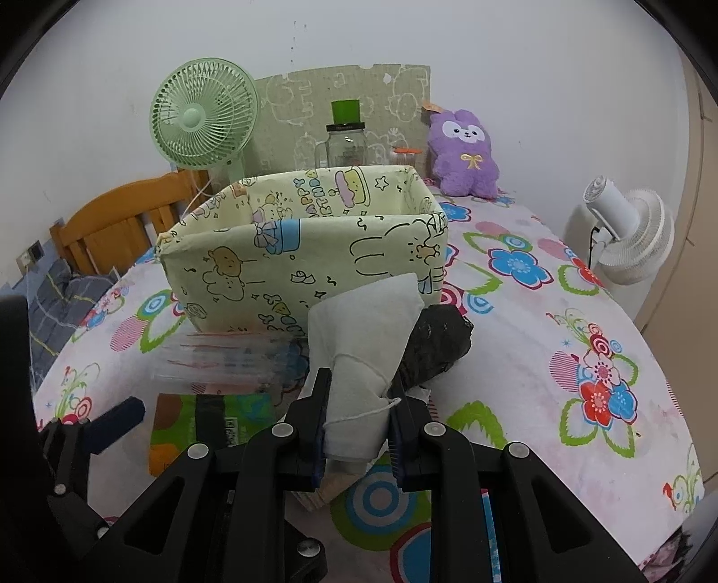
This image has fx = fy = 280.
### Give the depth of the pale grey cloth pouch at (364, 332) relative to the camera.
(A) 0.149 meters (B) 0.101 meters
B

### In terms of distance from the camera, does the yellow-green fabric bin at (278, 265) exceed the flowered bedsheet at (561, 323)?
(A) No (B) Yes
A

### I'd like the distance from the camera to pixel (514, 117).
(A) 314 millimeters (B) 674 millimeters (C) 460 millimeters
C

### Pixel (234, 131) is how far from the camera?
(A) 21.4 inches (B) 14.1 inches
B

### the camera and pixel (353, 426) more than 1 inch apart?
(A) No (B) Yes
B

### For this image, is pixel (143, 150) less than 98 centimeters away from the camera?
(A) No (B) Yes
B

